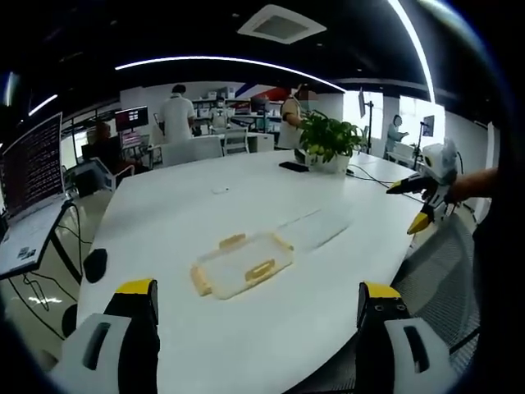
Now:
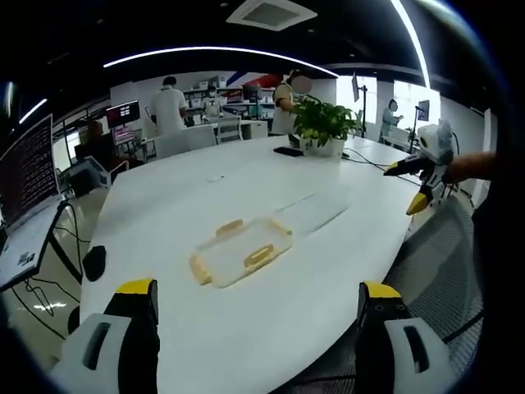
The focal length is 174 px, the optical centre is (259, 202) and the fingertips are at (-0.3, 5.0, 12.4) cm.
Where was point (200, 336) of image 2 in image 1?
[198, 345]
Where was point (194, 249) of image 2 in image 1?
[196, 259]
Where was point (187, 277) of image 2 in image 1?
[188, 288]
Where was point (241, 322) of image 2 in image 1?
[240, 333]
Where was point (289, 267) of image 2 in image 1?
[289, 282]
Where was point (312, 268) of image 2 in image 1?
[313, 284]
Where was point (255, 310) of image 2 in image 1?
[254, 323]
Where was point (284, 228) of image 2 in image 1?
[285, 243]
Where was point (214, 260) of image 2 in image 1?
[216, 272]
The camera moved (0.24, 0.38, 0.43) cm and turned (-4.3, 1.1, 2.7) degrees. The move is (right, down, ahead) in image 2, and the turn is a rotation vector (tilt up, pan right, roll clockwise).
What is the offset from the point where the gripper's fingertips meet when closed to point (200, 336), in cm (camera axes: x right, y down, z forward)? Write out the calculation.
Same point in image 1: (198, 345)
Lens distortion: too large to triangulate
Depth ~ 17.3 cm
Right of the camera ~ -8.0 cm
Down from the camera ~ 18.1 cm
Offset = (right, down, depth) - fingertips = (-8.0, 18.1, 17.3) - (-0.3, 5.0, 12.4) = (-7.7, 13.1, 4.9) cm
Would the fingertips close on that exact spot? no
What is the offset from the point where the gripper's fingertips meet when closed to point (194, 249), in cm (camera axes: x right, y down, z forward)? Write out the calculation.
Same point in image 1: (196, 259)
Lens distortion: small
Without the rotation = (196, 259) rotated by (4.3, -1.1, -2.7) degrees = (196, 248)
Disparity in x = 196 - 194 = 2 px, too small to triangulate
Depth ~ 32.0 cm
Right of the camera ~ -12.9 cm
Down from the camera ~ 9.1 cm
Offset = (right, down, depth) - fingertips = (-12.9, 9.1, 32.0) - (-0.3, 5.0, 12.4) = (-12.6, 4.1, 19.6) cm
Would the fingertips close on that exact spot? no
